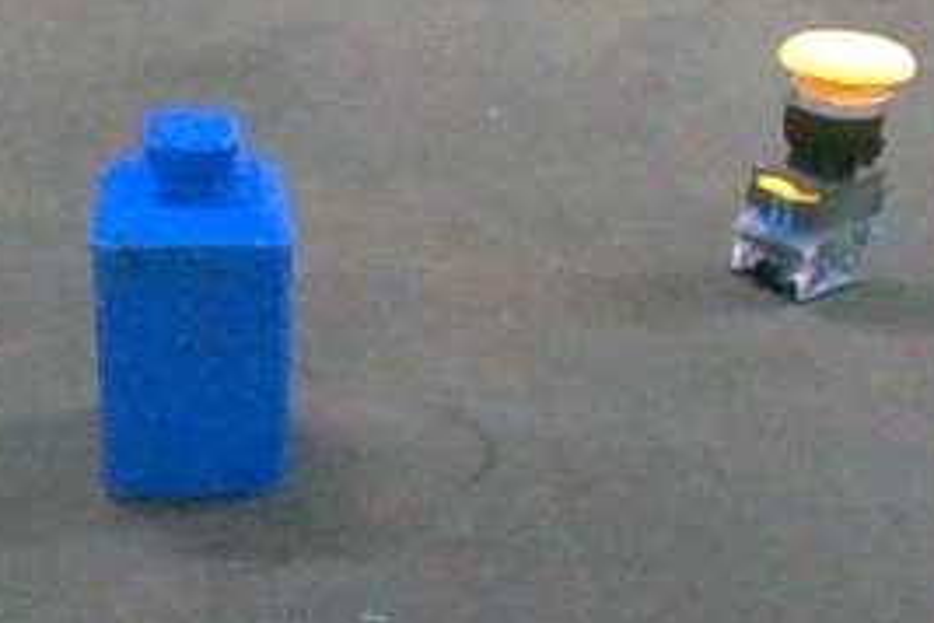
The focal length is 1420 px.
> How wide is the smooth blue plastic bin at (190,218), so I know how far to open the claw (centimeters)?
I'd put it at 4.6 centimeters.
